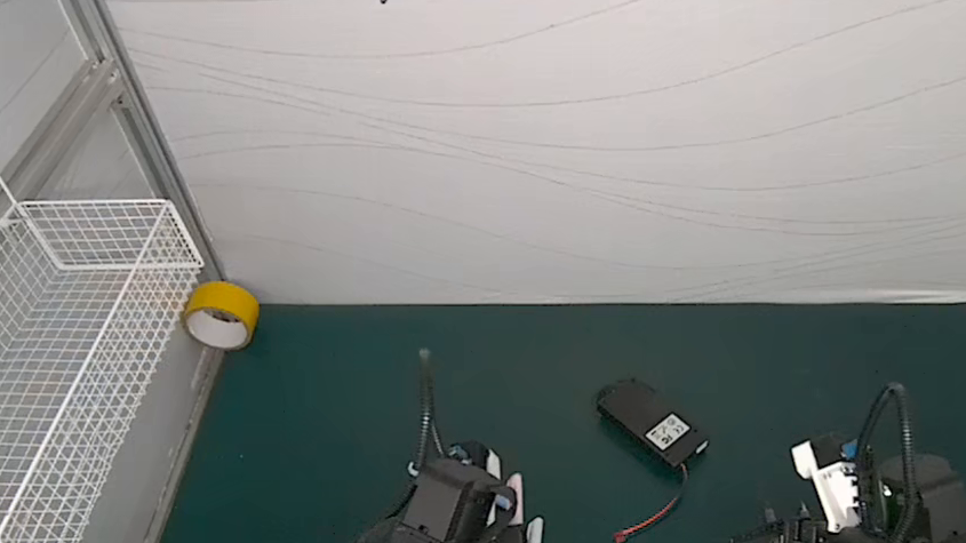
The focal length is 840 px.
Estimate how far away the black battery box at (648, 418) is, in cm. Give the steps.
True size: about 15.9 cm
Edges: (604, 380), (692, 457)
Size in the image = sqrt((692 - 604)^2 + (457 - 380)^2) = 117 px
Depth = focal length * true size / size in the image = 840 * 15.9 / 117 = 114.2 cm
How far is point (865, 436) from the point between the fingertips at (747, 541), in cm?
17.3
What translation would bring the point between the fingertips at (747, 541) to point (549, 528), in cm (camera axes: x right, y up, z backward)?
-21.0, -1.3, -14.8
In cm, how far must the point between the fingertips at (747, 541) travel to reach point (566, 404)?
35.6
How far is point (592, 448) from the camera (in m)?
1.113
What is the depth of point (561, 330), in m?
1.191
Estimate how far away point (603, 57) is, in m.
0.961
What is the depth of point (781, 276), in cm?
123.7
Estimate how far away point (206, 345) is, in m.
1.193
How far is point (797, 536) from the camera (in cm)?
77.0
